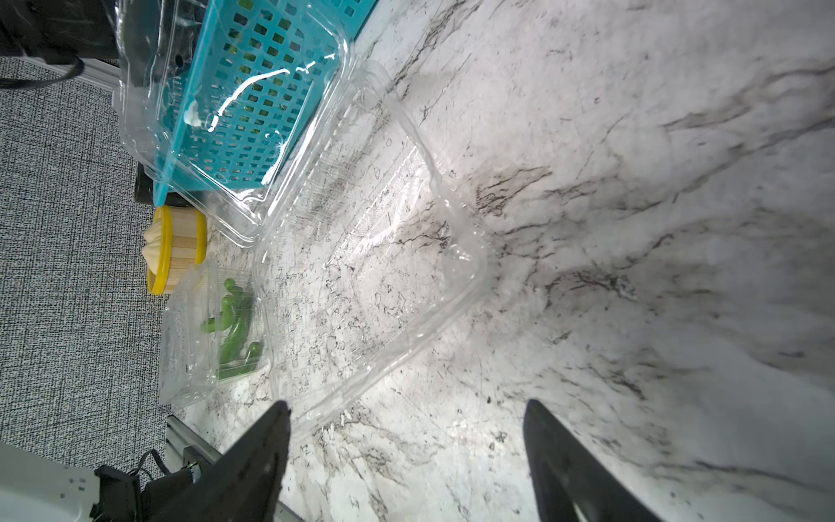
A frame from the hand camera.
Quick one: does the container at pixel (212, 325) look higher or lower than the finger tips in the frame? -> Higher.
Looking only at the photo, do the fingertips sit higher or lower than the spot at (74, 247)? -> Lower.
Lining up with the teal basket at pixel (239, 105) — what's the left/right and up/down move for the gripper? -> Left 144 mm, up 81 mm.
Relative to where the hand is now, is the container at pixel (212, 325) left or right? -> Left.
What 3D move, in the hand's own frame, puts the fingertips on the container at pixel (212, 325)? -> Left 220 mm, down 128 mm, forward 198 mm.
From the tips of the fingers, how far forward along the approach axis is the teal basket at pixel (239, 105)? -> 212 mm.
